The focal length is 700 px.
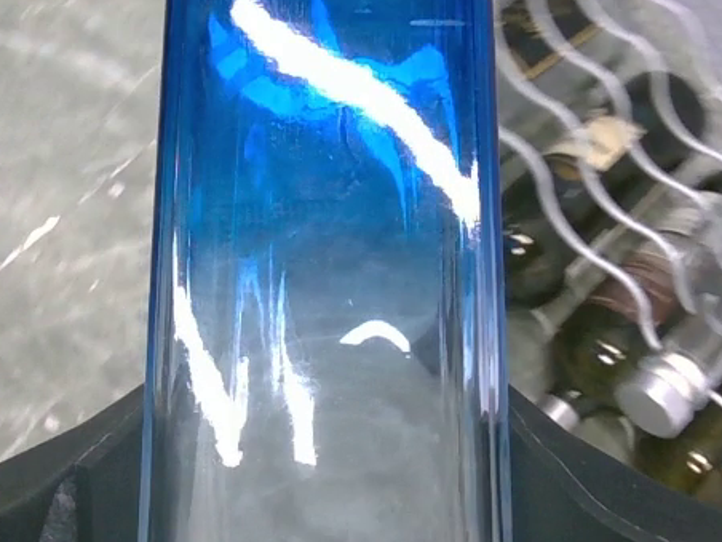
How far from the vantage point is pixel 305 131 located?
0.12 meters

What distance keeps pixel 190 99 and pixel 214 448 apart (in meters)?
0.06

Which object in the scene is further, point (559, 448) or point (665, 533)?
point (559, 448)

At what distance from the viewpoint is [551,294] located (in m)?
0.43

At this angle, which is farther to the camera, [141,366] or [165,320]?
[141,366]

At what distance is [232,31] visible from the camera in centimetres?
12.3

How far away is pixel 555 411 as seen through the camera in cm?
42.7

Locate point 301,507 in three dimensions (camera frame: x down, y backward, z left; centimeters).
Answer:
(3.8, -10.9, 1.0)

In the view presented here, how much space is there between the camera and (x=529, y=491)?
0.10 m

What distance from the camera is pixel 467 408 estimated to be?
115 millimetres

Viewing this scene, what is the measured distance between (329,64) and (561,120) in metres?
0.36

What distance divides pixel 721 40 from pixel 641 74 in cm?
5.1

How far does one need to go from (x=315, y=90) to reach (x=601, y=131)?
1.230 ft

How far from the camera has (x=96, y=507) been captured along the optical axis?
92 mm

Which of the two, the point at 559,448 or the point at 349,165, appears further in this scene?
the point at 349,165

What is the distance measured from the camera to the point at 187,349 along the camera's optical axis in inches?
4.46

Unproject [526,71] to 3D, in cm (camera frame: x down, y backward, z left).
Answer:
(-12.2, -43.0, -10.1)

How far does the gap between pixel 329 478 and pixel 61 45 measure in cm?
41.0

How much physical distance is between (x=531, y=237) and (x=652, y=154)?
105mm

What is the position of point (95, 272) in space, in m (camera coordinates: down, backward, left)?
(0.001, -0.409, 0.157)

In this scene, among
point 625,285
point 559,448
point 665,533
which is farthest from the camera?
point 625,285

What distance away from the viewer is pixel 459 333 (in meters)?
0.12

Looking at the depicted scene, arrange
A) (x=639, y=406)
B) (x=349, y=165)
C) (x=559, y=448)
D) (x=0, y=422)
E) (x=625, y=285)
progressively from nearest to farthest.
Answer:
(x=559, y=448), (x=349, y=165), (x=639, y=406), (x=0, y=422), (x=625, y=285)
